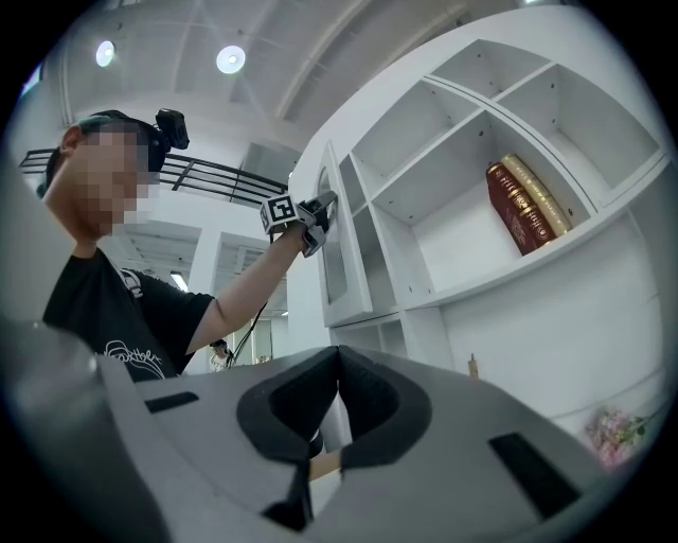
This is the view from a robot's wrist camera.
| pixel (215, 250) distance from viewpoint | 1.37 m |
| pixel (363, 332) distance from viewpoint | 0.56 m |
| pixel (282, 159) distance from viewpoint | 3.18 m |
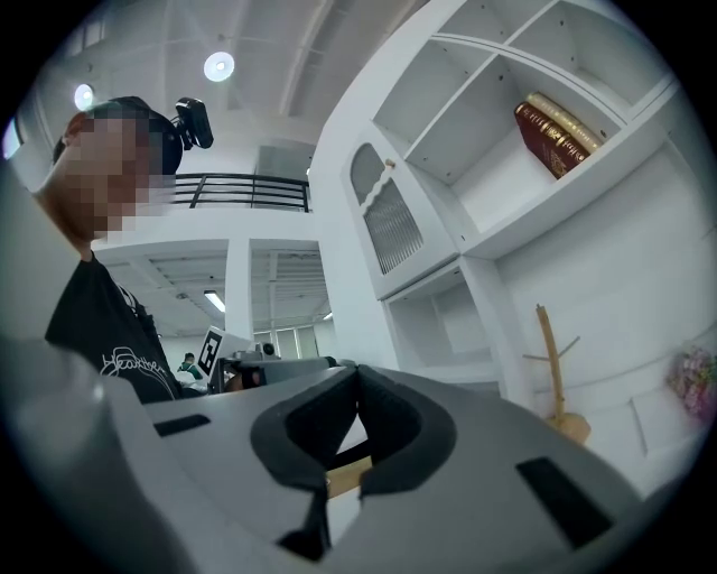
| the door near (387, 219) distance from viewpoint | 0.48 m |
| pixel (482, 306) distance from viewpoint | 0.28 m |
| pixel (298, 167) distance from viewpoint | 3.29 m |
